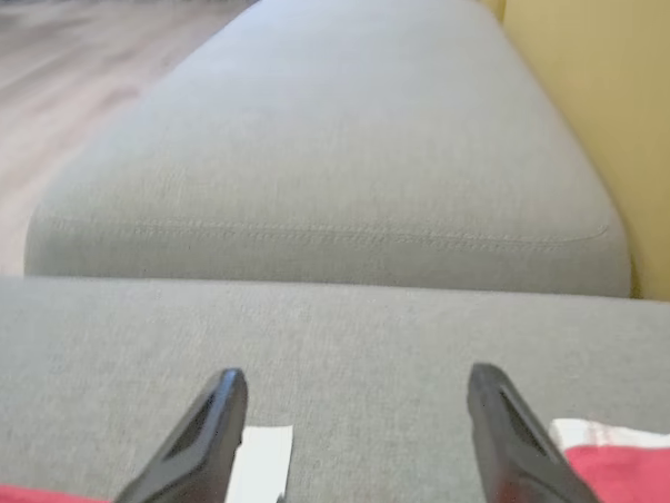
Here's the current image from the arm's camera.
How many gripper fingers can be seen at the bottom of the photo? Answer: There are two gripper fingers.
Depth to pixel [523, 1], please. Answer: 1124 mm.
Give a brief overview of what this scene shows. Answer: The view looks across upholstered cushions with a stitched seam, next to an upright padded surface and a blurry floor. Two gripper fingers reach in from the bottom, with pieces of fabric and a small pale tag-like item near them.
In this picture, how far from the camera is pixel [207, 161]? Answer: 519 mm.
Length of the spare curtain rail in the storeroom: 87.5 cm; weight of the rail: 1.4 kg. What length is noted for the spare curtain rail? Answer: 87.5 cm
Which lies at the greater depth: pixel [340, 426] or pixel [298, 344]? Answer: Pixel [298, 344].
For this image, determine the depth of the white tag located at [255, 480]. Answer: 196 mm.
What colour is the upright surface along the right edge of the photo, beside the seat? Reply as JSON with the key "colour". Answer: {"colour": "yellow"}
